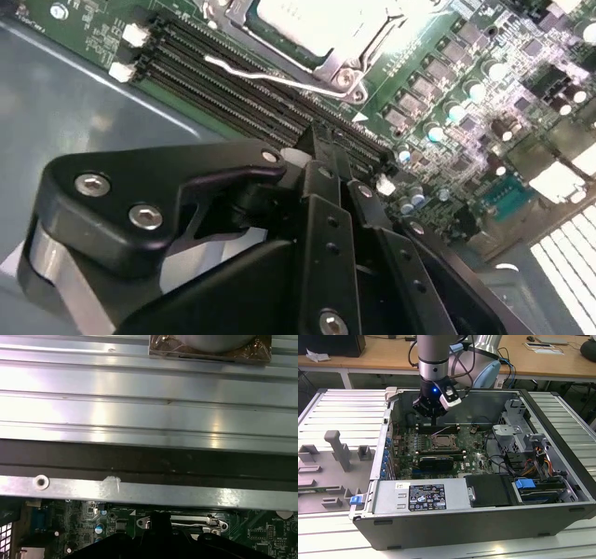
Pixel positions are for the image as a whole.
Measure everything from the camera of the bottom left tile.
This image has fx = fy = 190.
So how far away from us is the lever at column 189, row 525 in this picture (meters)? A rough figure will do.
0.20 meters
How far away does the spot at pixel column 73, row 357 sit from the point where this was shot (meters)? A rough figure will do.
0.24 meters
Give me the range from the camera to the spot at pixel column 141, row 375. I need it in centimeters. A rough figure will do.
24 centimeters
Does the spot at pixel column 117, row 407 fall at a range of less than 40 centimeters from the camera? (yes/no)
Yes
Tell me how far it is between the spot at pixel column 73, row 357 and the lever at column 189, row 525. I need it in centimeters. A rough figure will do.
25 centimeters
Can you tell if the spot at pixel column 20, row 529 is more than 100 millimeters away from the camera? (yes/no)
Yes
